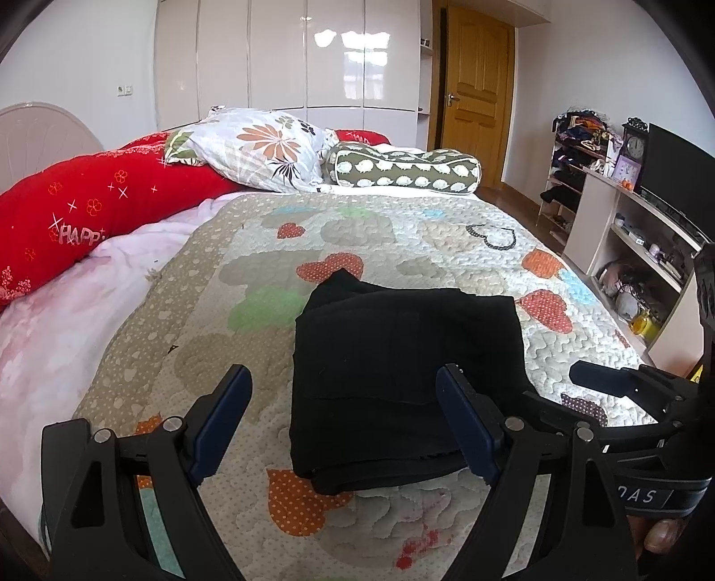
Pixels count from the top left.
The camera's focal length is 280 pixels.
1. Can you tell how far the spot at pixel (363, 185) is from the camera? Answer in millimetres. Answer in a sentence.
I'd estimate 661 mm.
2. How much distance lies between the wooden door at pixel (477, 103) and the black pants at pixel (402, 365), point to point? Answer in millimetres. Answer in a sentence.
I'd say 3121 mm.
3. Work out how far the quilted bedspread at pixel (402, 242) is from the floral pillow at pixel (263, 151). Answer in millimetres. Answer in a sentence.
I get 416 mm.
4. Could you estimate how far the floral pillow at pixel (263, 151) is from the camera? Answer in millimetres. Tell me briefly.
Somewhere near 589 mm.
5. Give me the depth of the green patterned bolster at pixel (402, 167). Answer in millimetres. Tell me briefly.
About 647 mm from the camera.
6. Please tell me the depth of the quilted bedspread at pixel (402, 242) as seen from the camera. Answer in millimetres. Tell me briefly.
About 446 mm from the camera.
7. What is the depth value of the wooden door at pixel (477, 103)? Answer in millimetres. Tell me briefly.
Somewhere near 2126 mm.
8. Which is further off, the spot at pixel (533, 377) or the spot at pixel (422, 377)? Answer in a sentence.
That's the spot at pixel (533, 377).
